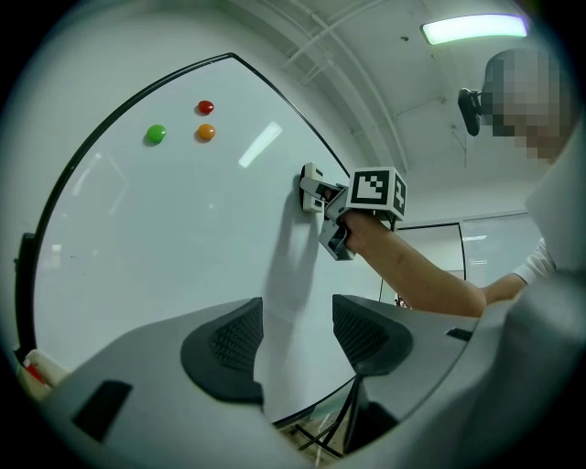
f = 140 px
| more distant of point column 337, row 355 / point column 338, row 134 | point column 338, row 134 |
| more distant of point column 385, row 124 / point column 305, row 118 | point column 385, row 124 |
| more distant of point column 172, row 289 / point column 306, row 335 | point column 306, row 335 |
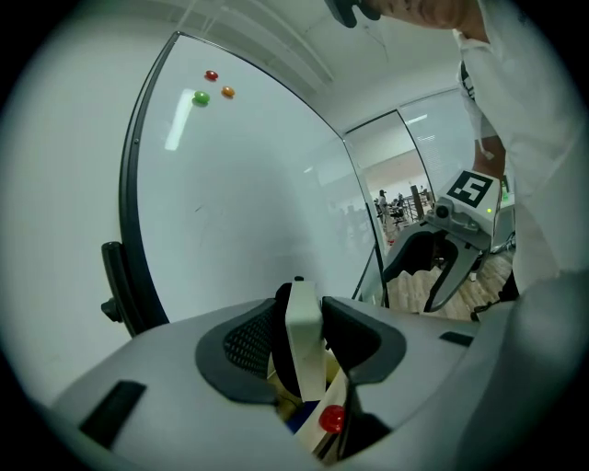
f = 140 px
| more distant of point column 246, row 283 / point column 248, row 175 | point column 248, row 175 |
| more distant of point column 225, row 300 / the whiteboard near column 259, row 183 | whiteboard near column 259, row 183 |
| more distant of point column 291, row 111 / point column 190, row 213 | point column 291, row 111 |
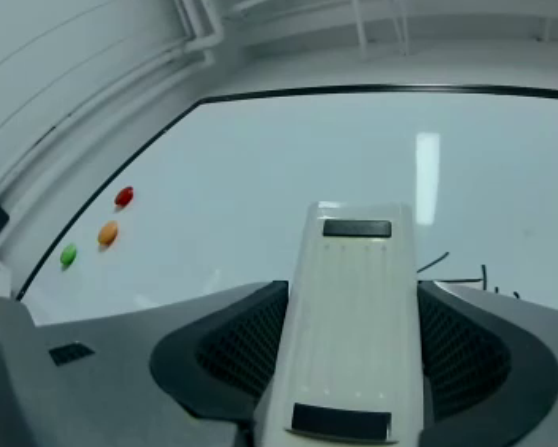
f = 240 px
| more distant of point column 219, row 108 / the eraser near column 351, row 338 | point column 219, row 108 |
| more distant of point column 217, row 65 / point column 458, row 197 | point column 217, row 65 |
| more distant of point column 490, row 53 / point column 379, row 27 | point column 379, row 27 |
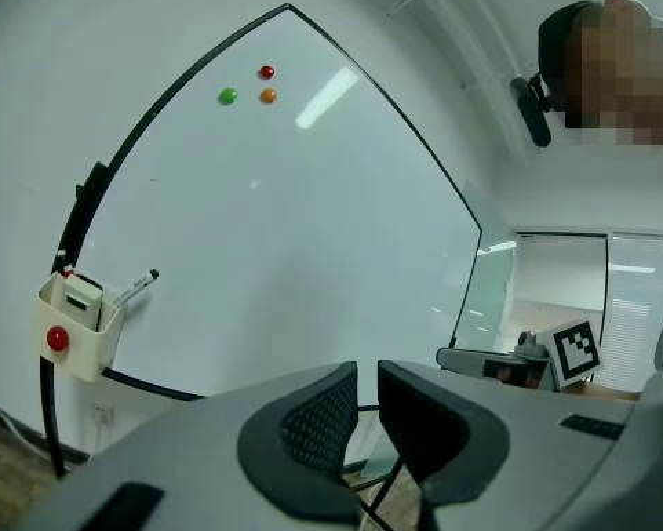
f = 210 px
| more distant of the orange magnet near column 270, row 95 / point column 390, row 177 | point column 390, row 177 |
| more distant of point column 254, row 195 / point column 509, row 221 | point column 509, row 221 |
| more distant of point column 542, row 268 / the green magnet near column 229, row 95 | point column 542, row 268 |
